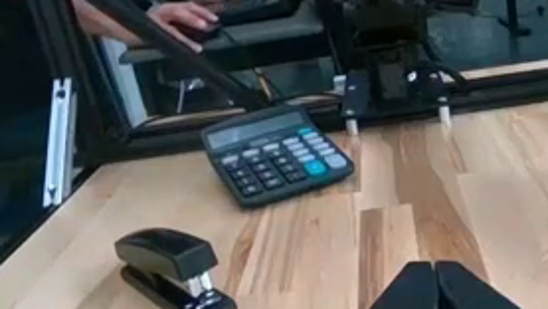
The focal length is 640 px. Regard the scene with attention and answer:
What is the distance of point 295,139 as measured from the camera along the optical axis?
2.204ft

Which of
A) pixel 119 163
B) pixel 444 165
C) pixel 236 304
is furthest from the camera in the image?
pixel 119 163

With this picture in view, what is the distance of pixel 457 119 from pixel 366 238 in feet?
0.912

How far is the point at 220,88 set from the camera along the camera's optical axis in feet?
2.505

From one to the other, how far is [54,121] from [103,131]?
6.1 centimetres

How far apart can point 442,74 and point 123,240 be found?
464 millimetres

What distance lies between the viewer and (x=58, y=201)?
2.361ft

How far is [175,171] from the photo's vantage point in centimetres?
73.7

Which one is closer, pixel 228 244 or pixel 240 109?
pixel 228 244

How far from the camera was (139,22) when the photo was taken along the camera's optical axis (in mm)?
750

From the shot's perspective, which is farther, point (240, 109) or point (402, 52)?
point (240, 109)

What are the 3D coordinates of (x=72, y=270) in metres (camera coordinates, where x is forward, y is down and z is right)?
(0.552, 0.095, -0.162)

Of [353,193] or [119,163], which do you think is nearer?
[353,193]

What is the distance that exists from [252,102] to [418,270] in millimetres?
674

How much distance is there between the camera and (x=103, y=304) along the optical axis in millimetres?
487

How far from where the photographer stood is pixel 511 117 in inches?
26.97

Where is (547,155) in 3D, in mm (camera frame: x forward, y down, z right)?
(570, 0, 256)

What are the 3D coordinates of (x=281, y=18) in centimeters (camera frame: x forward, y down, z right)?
(118.6, -24.6, 1.9)

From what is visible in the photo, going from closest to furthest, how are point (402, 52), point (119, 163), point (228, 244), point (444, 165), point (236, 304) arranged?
point (236, 304) → point (228, 244) → point (444, 165) → point (402, 52) → point (119, 163)

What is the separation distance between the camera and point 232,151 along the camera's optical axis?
67.1cm

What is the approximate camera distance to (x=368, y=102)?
2.467 ft

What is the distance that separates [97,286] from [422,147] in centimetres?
33.7

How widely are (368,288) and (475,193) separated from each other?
0.522ft
